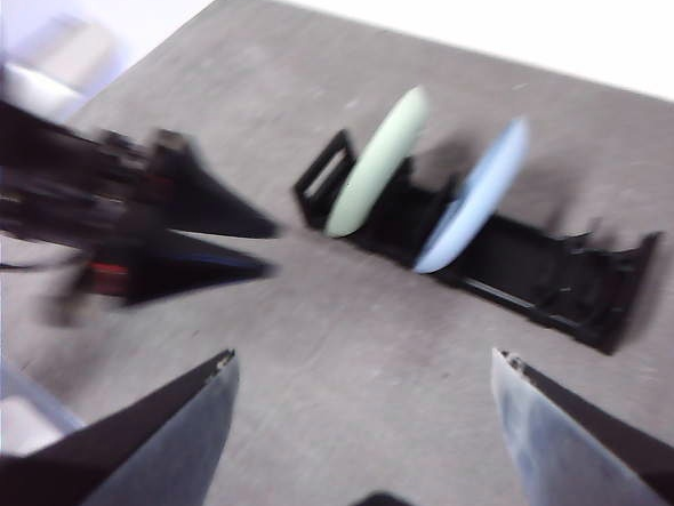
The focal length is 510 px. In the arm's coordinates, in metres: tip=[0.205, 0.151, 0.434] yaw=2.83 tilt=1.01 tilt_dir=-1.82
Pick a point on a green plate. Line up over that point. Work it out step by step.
Green plate: pixel (376, 163)
Spot straight below the gripper: below the image
Error right in the image ≈ -0.022 m
Error up in the image ≈ 0.354 m
Image right, in the arm's axes = (cos(yaw), sin(yaw)) = (cos(2.83), sin(2.83)) = (-0.952, 0.307)
Image up, in the arm's axes = (-sin(yaw), cos(yaw)) = (-0.307, -0.952)
Move = error right × image right + error up × image up = -0.022 × (-0.952, 0.307) + 0.354 × (-0.307, -0.952) = (-0.088, -0.344) m
Target = tip + move = (0.205, 0.151) + (-0.088, -0.344) = (0.117, -0.193) m
Length of the move = √((-0.088)² + (-0.344)²) = 0.355 m
Already lined up (within 0.02 m)? 0.355 ≥ 0.02, so no
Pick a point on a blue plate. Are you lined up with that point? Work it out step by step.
Blue plate: pixel (480, 198)
Spot straight below the gripper: below the image
Error right in the image ≈ 0.076 m
Error up in the image ≈ 0.284 m
Image right, in the arm's axes = (cos(yaw), sin(yaw)) = (cos(2.83), sin(2.83)) = (-0.952, 0.307)
Image up, in the arm's axes = (-sin(yaw), cos(yaw)) = (-0.307, -0.952)
Move = error right × image right + error up × image up = 0.076 × (-0.952, 0.307) + 0.284 × (-0.307, -0.952) = (-0.160, -0.247) m
Target = tip + move = (0.205, 0.151) + (-0.160, -0.247) = (0.045, -0.096) m
Length of the move = √((-0.160)² + (-0.247)²) = 0.294 m
Lined up (within 0.02 m)? 0.294 ≥ 0.02, so no
